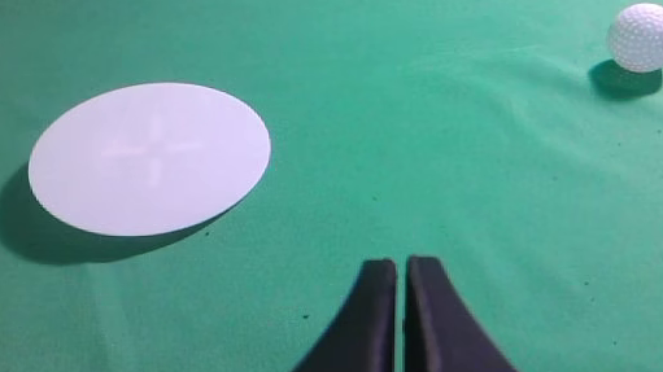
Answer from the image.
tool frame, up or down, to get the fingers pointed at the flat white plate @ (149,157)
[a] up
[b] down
b
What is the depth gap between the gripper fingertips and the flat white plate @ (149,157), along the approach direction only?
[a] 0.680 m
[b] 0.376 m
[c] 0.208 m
c
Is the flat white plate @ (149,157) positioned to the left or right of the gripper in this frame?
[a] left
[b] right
a
